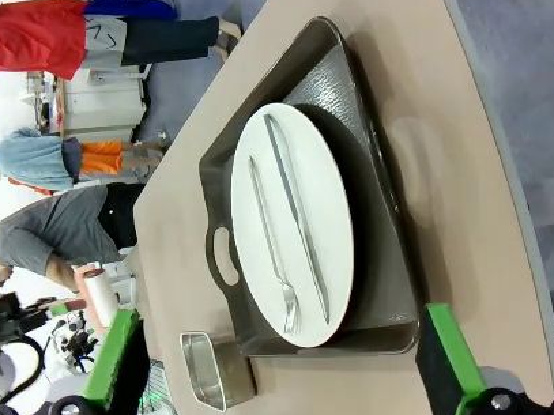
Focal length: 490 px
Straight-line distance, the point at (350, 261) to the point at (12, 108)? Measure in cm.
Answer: 449.4 centimeters
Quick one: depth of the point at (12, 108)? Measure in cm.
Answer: 403.1 centimeters
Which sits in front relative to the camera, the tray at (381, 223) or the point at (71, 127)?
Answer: The tray at (381, 223)
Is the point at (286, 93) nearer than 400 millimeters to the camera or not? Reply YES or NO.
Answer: NO
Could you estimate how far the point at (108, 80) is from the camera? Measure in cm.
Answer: 414.9 centimeters
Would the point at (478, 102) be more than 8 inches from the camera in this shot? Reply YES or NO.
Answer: YES
